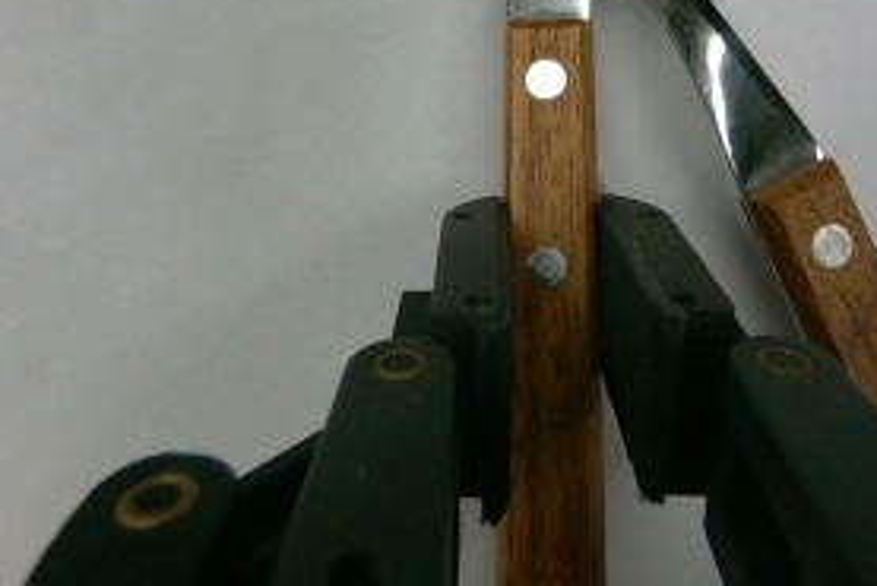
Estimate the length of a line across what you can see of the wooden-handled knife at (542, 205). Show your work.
Physical span ≈ 1.1 cm
Edge pixels: (508, 205), (593, 205)
Apparent span = 593 − 508 = 85 px
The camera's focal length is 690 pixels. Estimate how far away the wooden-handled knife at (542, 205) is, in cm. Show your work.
Depth = focal length × physical span ÷ apparent span = 690 × 1.1 ÷ 85 = 8.9 cm
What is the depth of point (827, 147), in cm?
11.4
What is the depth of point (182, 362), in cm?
11.3
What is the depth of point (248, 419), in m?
0.11
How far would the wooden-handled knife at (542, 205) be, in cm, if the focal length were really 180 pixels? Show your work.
Depth = focal length × physical span ÷ apparent span = 180 × 1.1 ÷ 85 = 2.3 cm
